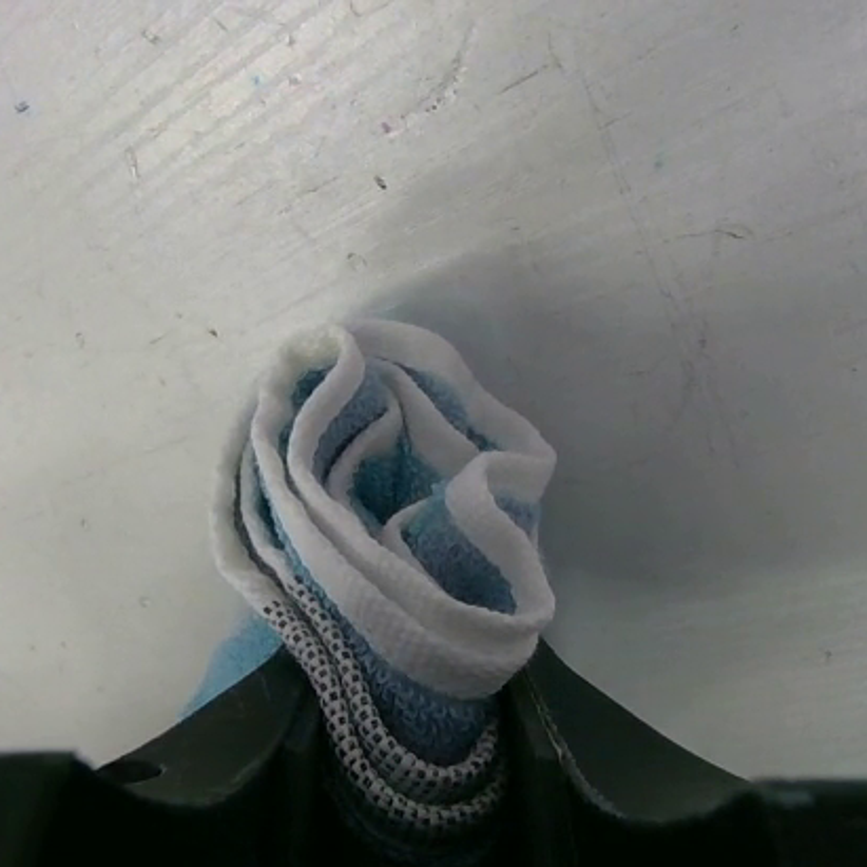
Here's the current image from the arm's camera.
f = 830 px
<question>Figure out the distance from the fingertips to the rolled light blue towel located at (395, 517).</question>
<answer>Around 35 mm.</answer>
